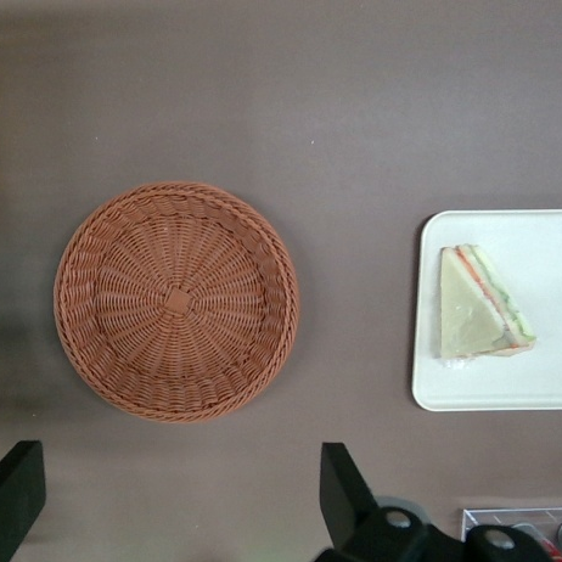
Edge to edge, the basket near (175, 303) spans 29.1 centimetres.
From the lens, the tray near (549, 254) is about 59.9 centimetres away.
